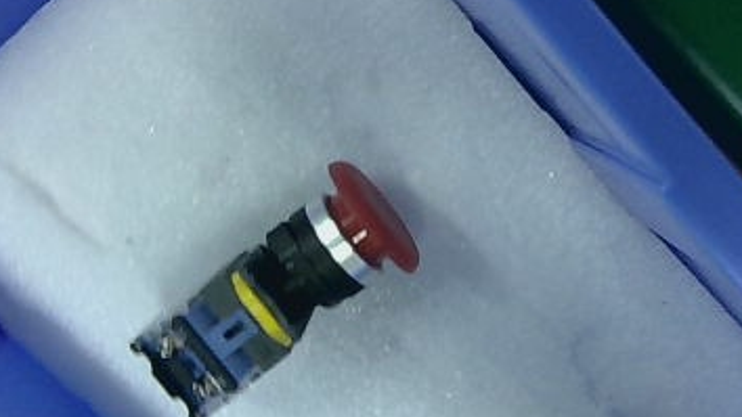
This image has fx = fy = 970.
Looking at this photo, what's the depth of the red cap, in centimetres? A rough figure will do. Say it as you would aloud.
Answer: Twenty-six centimetres.
